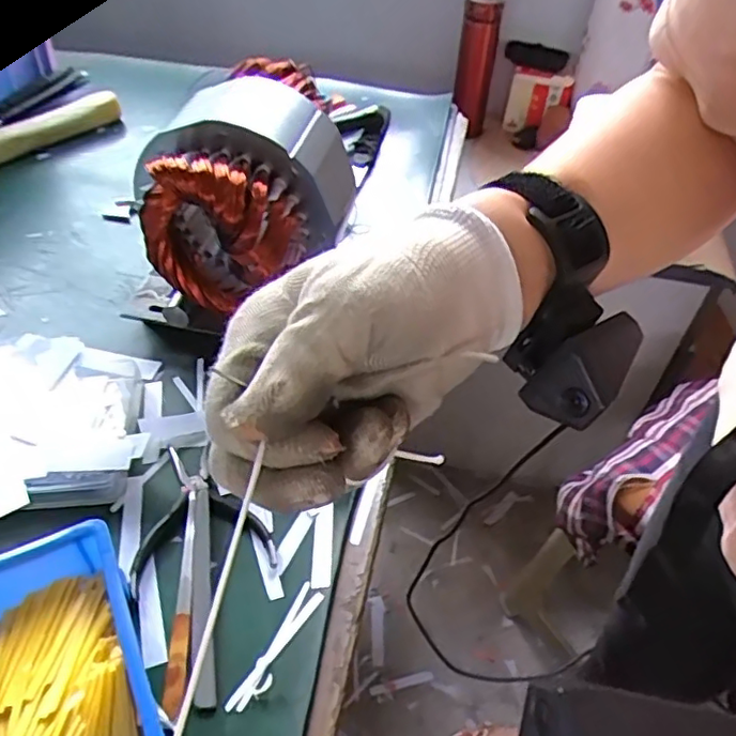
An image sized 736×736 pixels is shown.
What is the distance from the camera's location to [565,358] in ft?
0.803

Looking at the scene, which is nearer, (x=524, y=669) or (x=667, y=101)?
(x=667, y=101)

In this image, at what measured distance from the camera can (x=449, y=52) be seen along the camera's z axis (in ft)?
4.031

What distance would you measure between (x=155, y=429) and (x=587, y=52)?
3.560 feet

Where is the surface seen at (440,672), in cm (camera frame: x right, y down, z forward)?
(12.7, 53.4, 112.0)

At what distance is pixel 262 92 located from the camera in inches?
18.72

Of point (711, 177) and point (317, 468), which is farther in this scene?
point (711, 177)

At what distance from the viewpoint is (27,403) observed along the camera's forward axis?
0.463m

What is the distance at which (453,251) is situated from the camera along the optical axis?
0.714ft

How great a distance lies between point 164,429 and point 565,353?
32.8cm

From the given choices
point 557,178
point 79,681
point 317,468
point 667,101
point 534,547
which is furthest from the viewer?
point 534,547

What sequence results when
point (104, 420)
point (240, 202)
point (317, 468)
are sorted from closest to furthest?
point (317, 468)
point (240, 202)
point (104, 420)

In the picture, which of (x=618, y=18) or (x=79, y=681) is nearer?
(x=79, y=681)

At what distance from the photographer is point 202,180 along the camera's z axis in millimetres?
401

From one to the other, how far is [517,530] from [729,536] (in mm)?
967

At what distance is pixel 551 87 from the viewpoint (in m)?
1.253

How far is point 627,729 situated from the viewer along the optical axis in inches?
7.35

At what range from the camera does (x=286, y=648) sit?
36.8cm

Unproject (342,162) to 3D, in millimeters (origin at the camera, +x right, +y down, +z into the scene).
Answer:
(-19, -156, 485)

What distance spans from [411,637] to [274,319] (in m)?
1.055

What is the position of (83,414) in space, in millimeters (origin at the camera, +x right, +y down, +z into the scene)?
(-205, 34, 460)

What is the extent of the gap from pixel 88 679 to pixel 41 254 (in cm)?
44.5

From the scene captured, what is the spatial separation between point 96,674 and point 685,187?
37.1 cm
